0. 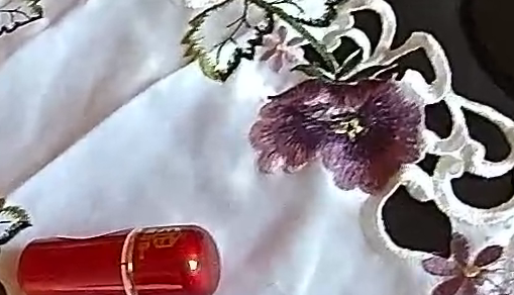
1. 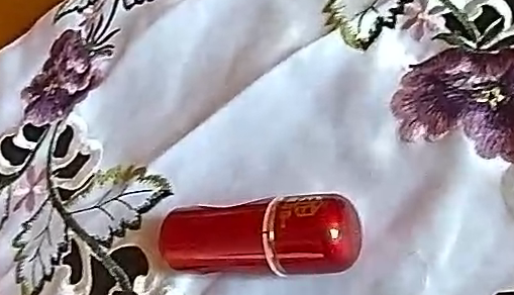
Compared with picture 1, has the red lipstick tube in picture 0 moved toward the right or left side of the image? left
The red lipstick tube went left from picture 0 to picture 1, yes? no
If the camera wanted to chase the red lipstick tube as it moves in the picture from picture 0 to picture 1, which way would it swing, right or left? right
